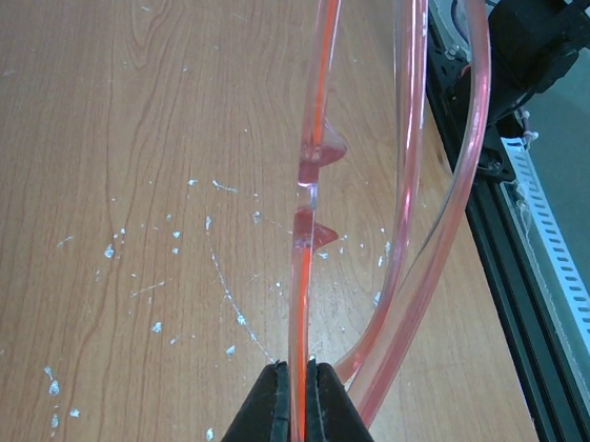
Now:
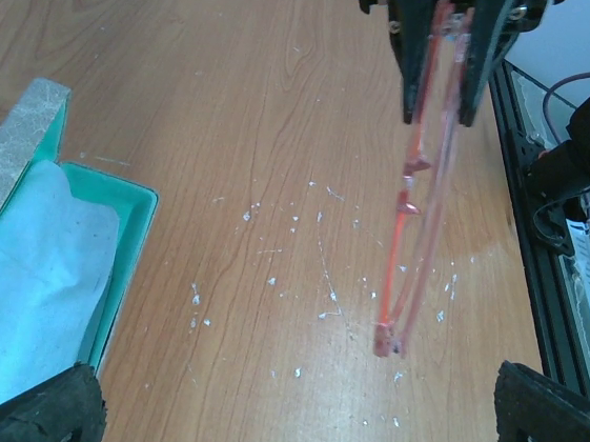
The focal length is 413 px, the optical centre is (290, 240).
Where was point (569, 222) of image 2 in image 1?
[505, 140]
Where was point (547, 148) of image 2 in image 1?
[470, 61]
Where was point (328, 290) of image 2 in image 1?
[234, 314]
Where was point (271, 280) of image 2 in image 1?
[156, 326]
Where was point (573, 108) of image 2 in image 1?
[491, 6]
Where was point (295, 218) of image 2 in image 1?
[175, 234]
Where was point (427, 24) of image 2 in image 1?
moved
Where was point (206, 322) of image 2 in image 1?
[74, 413]
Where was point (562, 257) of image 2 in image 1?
[503, 184]
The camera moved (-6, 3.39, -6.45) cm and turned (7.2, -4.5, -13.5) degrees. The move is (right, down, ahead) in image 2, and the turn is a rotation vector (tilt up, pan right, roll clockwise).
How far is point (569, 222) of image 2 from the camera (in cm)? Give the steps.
Same point in image 1: (505, 140)
Lens distortion: small
Without the rotation = (505, 140) rotated by (-7.2, 4.5, 13.5) degrees = (556, 248)
Shift in y = 248 - 222 = 26 px
Pixels from centre = 248 - 240 = 8 px
Depth = (focal length * move down - pixels from centre * move ahead) / shift = (413 * 3.39 - 8 * (-6.45)) / 26 = (1400.07 - (-51.6)) / 26 = 1451.67 / 26 = 55.8 cm
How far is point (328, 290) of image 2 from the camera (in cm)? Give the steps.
Same point in image 1: (234, 314)
Lens distortion: small
Without the rotation = (234, 314) rotated by (-7.2, 4.5, 13.5) degrees = (243, 356)
Shift in x = 243 - 328 = -85 px
Pixels from centre = 243 - 290 = -47 px
Depth = (focal length * move right - pixels from centre * move ahead) / shift = (413 * (-6) - (-47) * (-6.45)) / (-85) = (-2478 - 303.15) / (-85) = -2781.15 / (-85) = 32.7 cm
